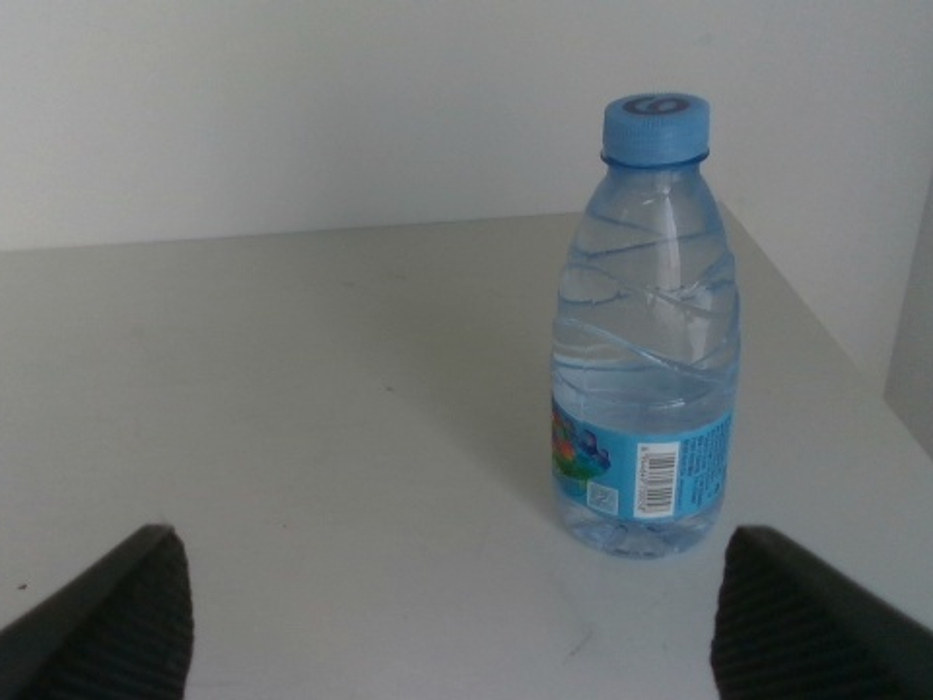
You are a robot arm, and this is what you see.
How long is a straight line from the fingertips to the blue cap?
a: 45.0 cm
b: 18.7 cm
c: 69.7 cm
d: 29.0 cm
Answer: b
